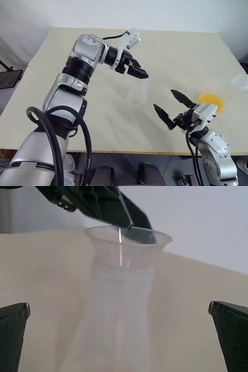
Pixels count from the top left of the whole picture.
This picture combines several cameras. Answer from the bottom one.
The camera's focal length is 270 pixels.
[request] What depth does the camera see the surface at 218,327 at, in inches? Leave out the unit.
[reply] 4
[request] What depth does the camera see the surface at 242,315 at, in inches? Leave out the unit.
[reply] 3
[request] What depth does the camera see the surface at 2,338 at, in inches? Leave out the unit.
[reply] 3
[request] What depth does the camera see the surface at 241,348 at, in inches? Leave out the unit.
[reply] 3
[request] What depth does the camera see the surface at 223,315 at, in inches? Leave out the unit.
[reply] 4
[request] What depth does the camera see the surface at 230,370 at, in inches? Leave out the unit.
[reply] 3
